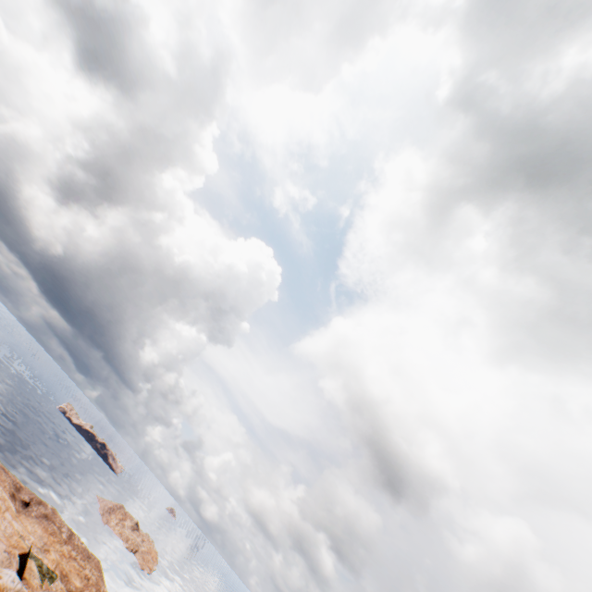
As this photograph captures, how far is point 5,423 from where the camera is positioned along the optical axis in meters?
75.8

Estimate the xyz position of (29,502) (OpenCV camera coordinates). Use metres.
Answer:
(-33.05, 25.60, 36.66)

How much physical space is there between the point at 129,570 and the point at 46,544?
196 ft

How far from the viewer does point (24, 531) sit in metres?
28.0

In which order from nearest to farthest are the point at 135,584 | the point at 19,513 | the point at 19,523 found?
the point at 19,523, the point at 19,513, the point at 135,584

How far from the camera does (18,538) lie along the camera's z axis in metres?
26.3

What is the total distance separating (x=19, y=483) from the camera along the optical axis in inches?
1452

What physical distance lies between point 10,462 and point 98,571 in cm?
3895

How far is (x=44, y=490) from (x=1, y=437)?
15.9 meters

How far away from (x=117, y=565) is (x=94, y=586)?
4564 cm

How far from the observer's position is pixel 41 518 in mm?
36906

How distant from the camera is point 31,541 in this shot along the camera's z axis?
91.2 feet

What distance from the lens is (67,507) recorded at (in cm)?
7169

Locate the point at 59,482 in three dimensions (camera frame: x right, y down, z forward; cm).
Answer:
(-6283, 4955, 7869)

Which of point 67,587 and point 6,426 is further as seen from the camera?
point 6,426

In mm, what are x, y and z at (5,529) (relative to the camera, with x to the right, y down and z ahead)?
(-25031, 20096, 25469)

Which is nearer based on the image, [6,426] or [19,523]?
[19,523]

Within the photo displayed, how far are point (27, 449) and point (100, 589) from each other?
2201 inches

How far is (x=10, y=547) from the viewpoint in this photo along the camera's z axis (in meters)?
24.6

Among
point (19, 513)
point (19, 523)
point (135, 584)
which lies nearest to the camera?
point (19, 523)

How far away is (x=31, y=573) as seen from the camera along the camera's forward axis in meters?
28.1

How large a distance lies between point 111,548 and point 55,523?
54394 mm

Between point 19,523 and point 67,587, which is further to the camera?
point 67,587
